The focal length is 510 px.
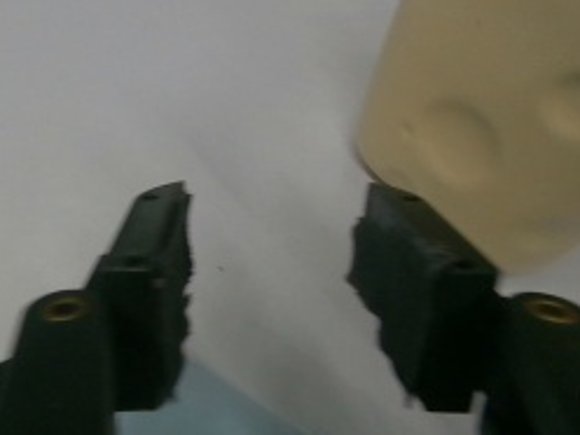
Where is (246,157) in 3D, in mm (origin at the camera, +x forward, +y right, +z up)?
(197, -17, 23)

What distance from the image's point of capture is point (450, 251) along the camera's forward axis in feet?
0.265

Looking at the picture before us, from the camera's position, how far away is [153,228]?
0.083 m

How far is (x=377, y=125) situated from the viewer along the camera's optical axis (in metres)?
0.177

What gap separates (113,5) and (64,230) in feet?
0.405

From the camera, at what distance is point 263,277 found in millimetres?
173

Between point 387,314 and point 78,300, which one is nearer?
point 78,300

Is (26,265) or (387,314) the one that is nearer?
(387,314)

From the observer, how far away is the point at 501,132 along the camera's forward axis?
0.141m

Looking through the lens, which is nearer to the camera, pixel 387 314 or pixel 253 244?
pixel 387 314

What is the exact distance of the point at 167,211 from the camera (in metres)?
0.089

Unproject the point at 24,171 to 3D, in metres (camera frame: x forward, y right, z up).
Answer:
(0.178, -0.099, 0.017)

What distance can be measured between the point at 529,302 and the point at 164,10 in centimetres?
21.5

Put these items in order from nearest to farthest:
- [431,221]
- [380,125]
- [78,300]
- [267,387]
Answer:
[78,300] → [431,221] → [267,387] → [380,125]

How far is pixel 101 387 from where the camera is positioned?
0.055 m

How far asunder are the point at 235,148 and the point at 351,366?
0.298 feet

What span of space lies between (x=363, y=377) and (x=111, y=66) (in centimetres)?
16.0

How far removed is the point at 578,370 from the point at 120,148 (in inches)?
6.54

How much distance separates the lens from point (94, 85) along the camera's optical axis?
204 mm

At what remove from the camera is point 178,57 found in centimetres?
22.0

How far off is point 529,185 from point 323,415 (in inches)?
3.40

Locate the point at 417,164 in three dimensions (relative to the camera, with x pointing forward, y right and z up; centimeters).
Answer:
(17.1, 4.1, 1.7)

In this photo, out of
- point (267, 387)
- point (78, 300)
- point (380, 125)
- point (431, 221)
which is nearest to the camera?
point (78, 300)
